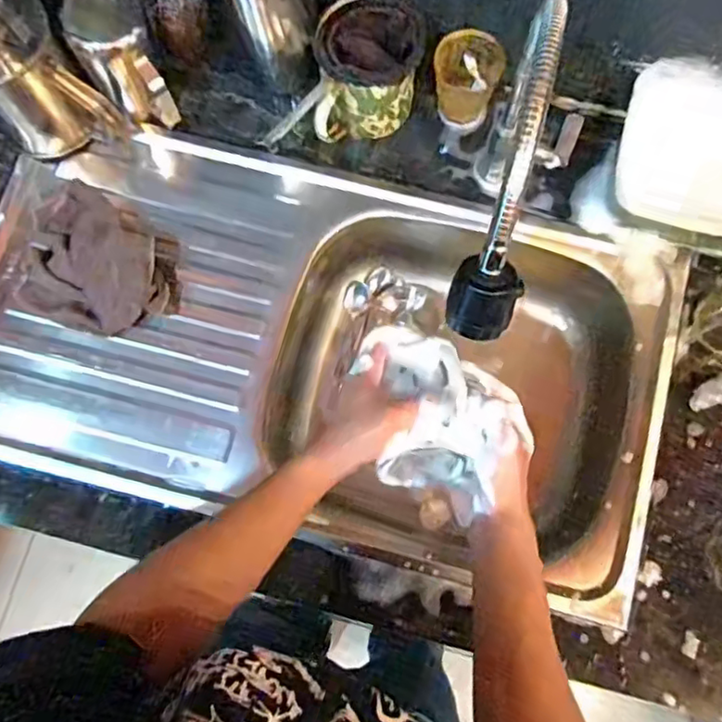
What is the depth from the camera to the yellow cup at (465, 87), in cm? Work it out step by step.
Opposite edges: (466, 28), (466, 134)
Physical span parallel to the image plane ≈ 11.5 cm
Span in the image = 134 - 28 = 106 px
Focal length ≈ 620 px
Depth = focal length * physical span / span in the image = 620 * 11.5 / 106 = 67.3 cm
